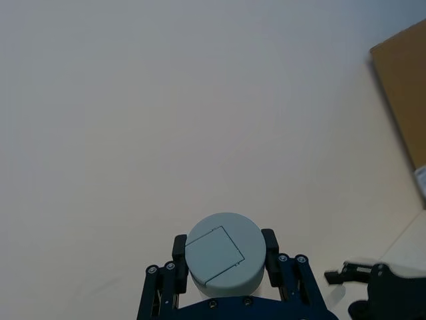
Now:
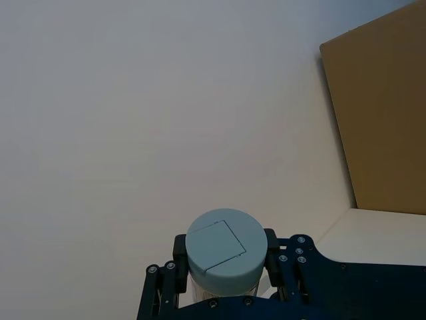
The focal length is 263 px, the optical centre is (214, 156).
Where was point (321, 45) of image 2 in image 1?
[371, 49]
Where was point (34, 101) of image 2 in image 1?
[131, 148]
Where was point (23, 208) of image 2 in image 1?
[132, 234]
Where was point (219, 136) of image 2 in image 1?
[280, 154]
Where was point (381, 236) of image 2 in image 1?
out of view
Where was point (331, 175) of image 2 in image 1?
[396, 177]
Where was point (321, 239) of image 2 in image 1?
[393, 244]
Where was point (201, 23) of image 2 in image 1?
[253, 55]
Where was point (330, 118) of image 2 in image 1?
[389, 119]
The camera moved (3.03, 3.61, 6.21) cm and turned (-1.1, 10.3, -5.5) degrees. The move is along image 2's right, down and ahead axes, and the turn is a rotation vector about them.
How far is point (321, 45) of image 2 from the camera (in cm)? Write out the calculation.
Match in image 1: (371, 49)
Lens distortion: small
Without the rotation = (371, 49) rotated by (1.1, -10.3, 5.5) degrees = (322, 65)
Parallax in y = 65 − 45 = 20 px
Pixels from centre = 65 − 156 = -91 px
Depth = (focal length × move down − pixels from centre × move ahead) / parallax = (263 × 3.61 − (-91) × 6.21) / 20 = (949.43 − (-565.11)) / 20 = 1514.54 / 20 = 75.7 cm
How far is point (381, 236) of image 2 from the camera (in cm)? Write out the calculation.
Match in image 1: out of view, so can't triangulate
Depth ≈ 67.7 cm
